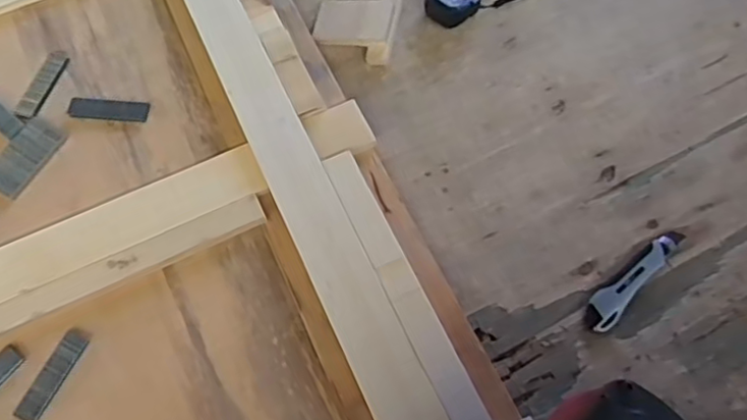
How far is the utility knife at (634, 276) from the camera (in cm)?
77.2
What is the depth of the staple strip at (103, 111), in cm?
86.7
